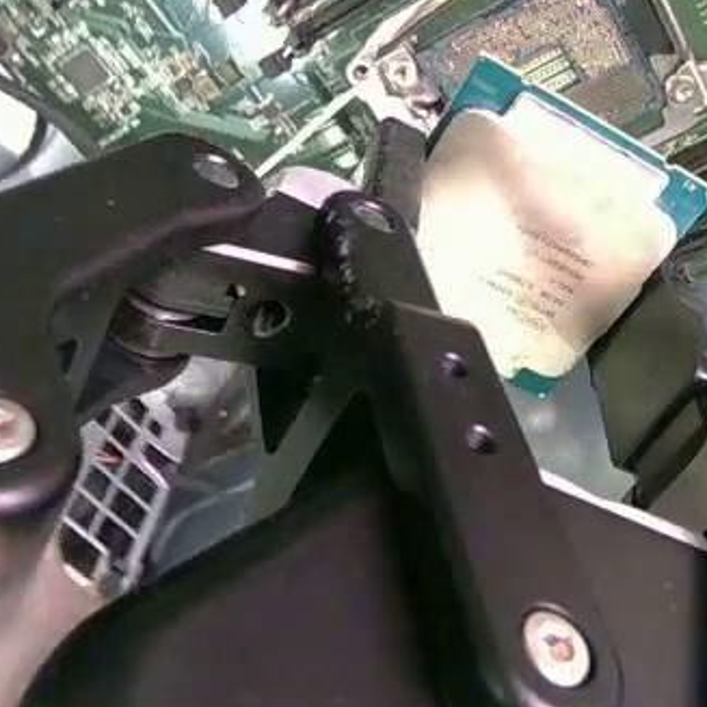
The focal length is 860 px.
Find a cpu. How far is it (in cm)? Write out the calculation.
Pixel: (569, 241)
Endpoints: (423, 170), (635, 297)
Apparent span = √((635 - 423)² + (297 - 170)²) = 247 px
Physical span ≈ 4.2 cm
Distance = focal length × physical span / apparent span = 860 × 4.2 / 247 = 14.6 cm
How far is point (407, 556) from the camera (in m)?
0.071
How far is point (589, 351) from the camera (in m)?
0.155
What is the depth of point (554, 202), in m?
0.138
